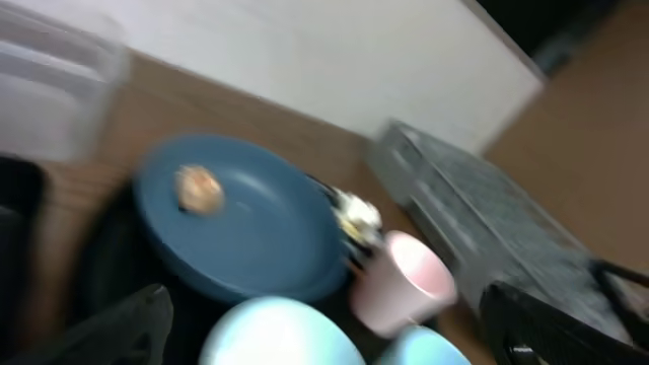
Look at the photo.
> Where does the light blue bowl @ (420, 348) sit laterally compared with the fingertips in inches?
2.7 inches to the right
> Is the gripper currently to the right of the round black tray @ (120, 267), so that it must move left? Return a boolean.
True
> Compared with the jaws, is the dark blue plate @ (262, 248) on the left or the right?
Left
> how much further forward from the jaw tips to the light blue bowl @ (420, 348)
I need it in inches.
3.5 inches
